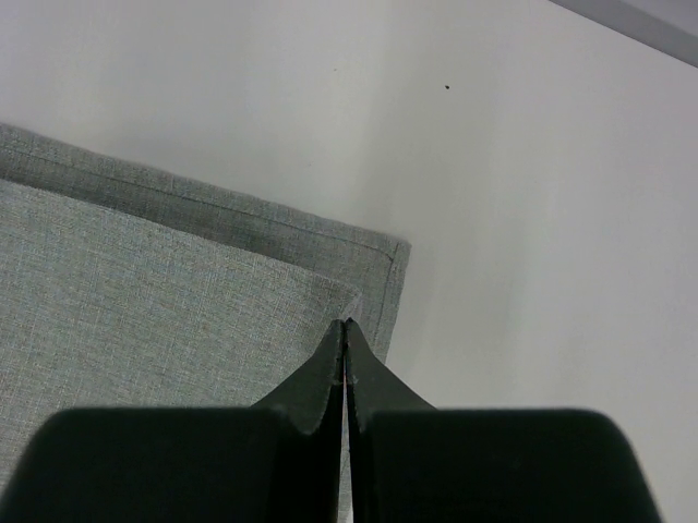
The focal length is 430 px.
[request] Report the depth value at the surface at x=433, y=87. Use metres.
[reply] 0.256 meters
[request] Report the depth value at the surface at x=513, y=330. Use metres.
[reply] 0.276 meters
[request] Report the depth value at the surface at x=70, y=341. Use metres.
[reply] 0.211 meters
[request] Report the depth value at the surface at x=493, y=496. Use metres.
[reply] 0.029 meters
